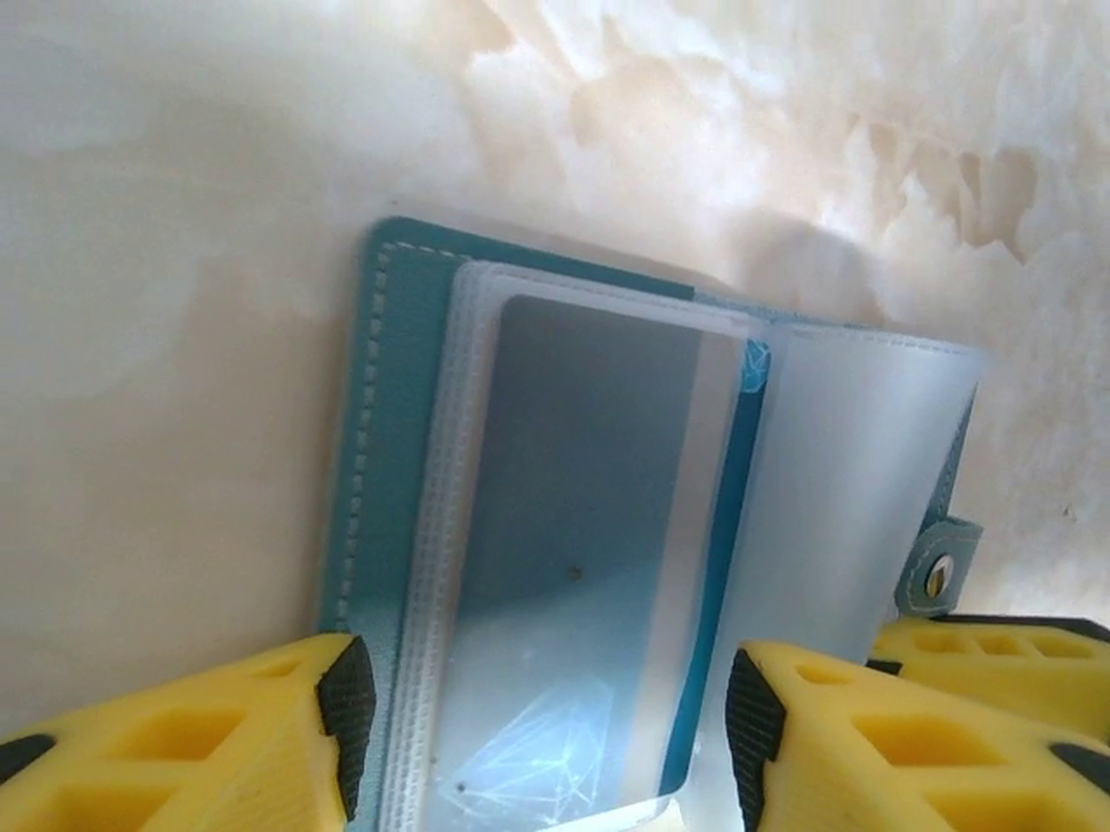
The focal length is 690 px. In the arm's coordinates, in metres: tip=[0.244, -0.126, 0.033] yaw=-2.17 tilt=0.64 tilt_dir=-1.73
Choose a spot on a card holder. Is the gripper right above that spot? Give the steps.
Card holder: at (396, 435)
Where the gripper would land: (510, 638)
Offset right in the image ~ -0.016 m
Offset up in the image ~ 0.032 m
Image right, in the arm's axes = (cos(yaw), sin(yaw)) = (cos(-2.17), sin(-2.17)) = (-0.564, -0.826)
Image up, in the arm's axes = (-sin(yaw), cos(yaw)) = (0.826, -0.564)
Move = offset right * image right + offset up * image up = -0.016 * (-0.564, -0.826) + 0.032 * (0.826, -0.564) = (0.035, -0.005) m
Goal = tip + move = (0.244, -0.126) + (0.035, -0.005) = (0.279, -0.131) m
Length of the move = sqrt(0.035**2 + (-0.005)**2) = 0.035 m
Lined up (within 0.02 m)? 0.035 >= 0.02, so no
